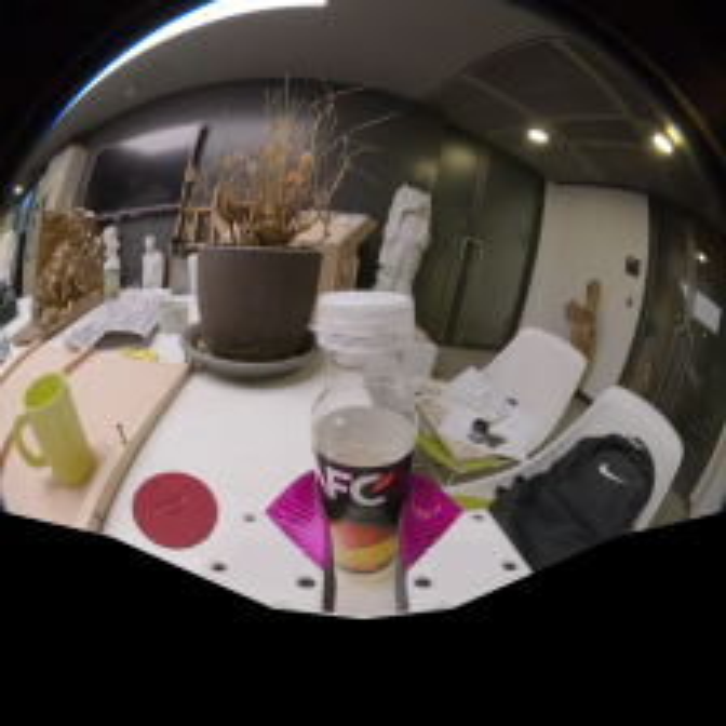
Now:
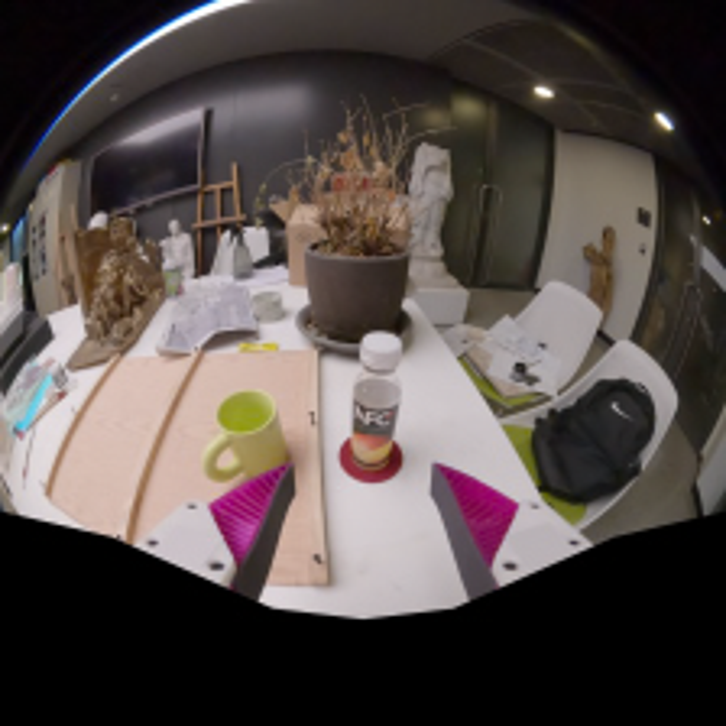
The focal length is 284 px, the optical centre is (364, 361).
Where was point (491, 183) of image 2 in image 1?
[473, 236]
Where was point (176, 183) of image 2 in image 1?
[163, 198]
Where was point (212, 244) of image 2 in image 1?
hidden
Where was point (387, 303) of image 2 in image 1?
[274, 310]
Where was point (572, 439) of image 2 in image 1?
[543, 514]
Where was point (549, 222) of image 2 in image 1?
[532, 279]
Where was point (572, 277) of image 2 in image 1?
[552, 337]
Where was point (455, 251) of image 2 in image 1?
[430, 307]
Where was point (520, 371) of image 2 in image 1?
[481, 429]
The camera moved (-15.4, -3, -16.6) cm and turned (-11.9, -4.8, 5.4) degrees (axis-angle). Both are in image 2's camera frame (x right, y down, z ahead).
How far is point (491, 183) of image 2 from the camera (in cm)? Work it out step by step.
Match in image 1: (473, 236)
Lens distortion: too large to triangulate
Depth ≈ 243.1 cm
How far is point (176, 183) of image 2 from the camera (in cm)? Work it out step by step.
Match in image 1: (163, 198)
Lens distortion: too large to triangulate
Depth ≈ 163.3 cm
